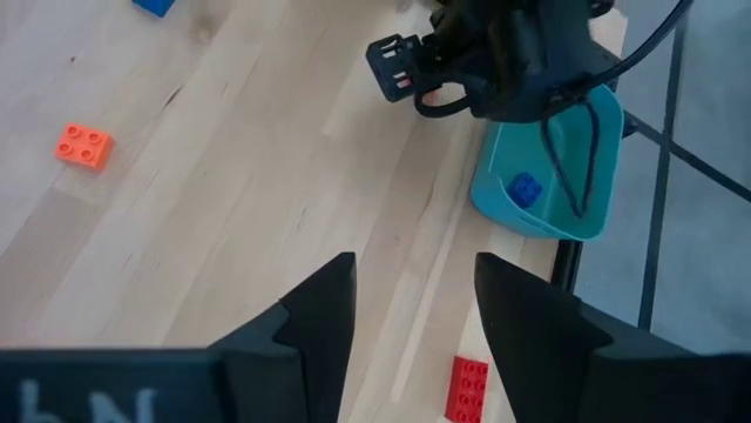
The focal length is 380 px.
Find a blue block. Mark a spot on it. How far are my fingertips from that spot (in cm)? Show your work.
Where the fingertips would meet: pixel (409, 276), depth: about 10.9 cm
Blue block: pixel (525, 187), depth: about 46.9 cm
Forward = object depth - fingertip depth = 46.9 - 10.9 = 36.0 cm
Right of the fingertips: about 17.8 cm
Down from the fingertips: about -4.8 cm
Distance = sqrt(forward^2 + right^2 + down^2) = sqrt(36.0^2 + 17.8^2 + (-4.8)^2) = 40.4 cm
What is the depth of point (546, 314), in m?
0.07
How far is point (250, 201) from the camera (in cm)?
38.0
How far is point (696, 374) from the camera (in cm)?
4.2
